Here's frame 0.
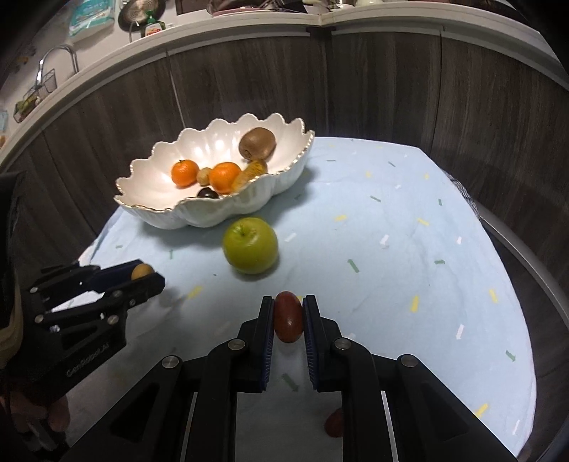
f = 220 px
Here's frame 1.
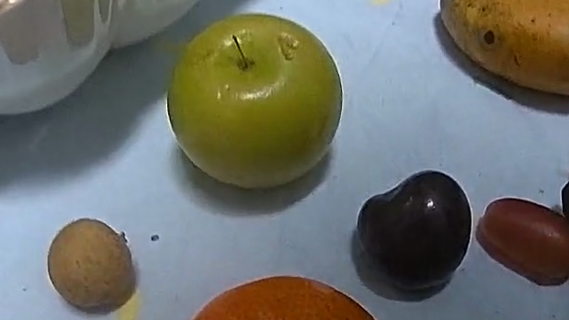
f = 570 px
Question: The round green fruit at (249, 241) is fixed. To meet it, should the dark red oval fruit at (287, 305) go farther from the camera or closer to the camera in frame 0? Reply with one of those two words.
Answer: farther

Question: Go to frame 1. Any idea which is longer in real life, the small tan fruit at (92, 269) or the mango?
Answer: mango

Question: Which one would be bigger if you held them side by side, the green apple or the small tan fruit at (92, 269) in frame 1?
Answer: green apple

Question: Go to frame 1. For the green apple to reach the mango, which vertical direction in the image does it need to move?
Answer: up

